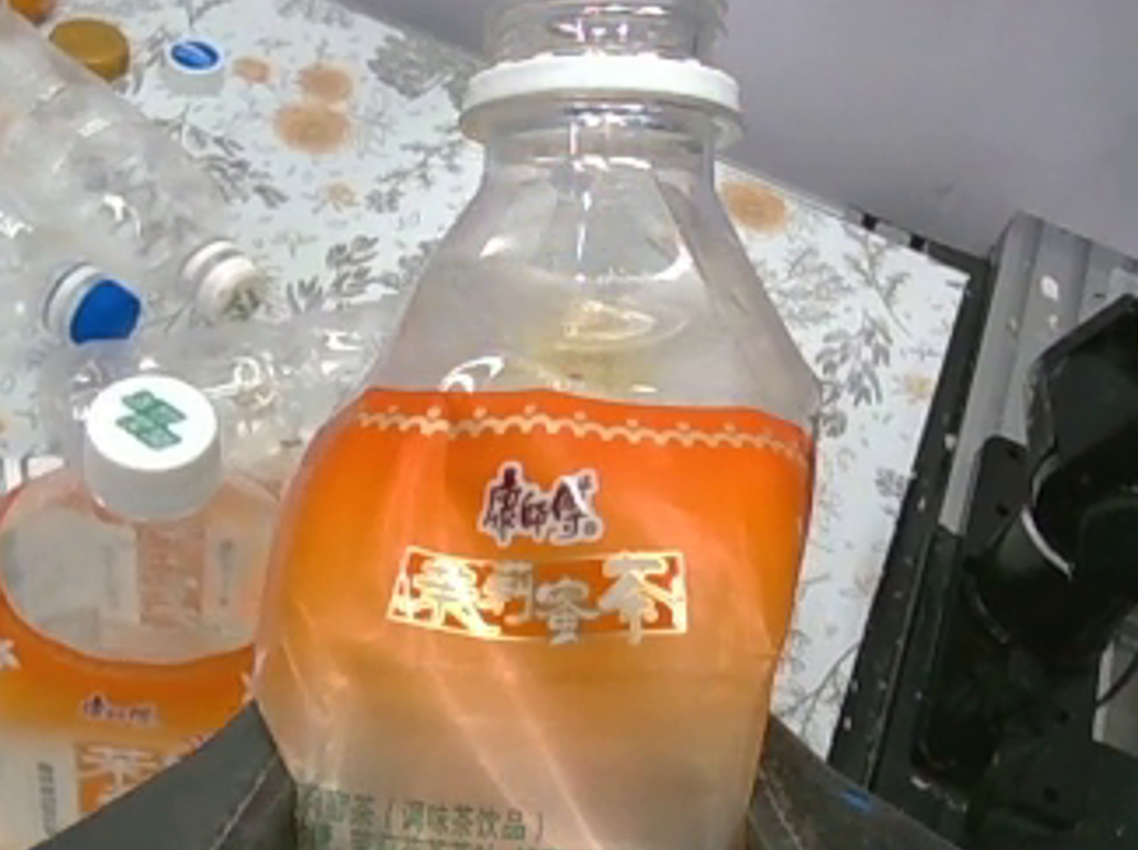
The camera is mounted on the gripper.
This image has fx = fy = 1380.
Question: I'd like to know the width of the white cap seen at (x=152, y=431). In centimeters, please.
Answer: 2.9 cm

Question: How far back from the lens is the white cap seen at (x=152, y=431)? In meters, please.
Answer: 0.307 m

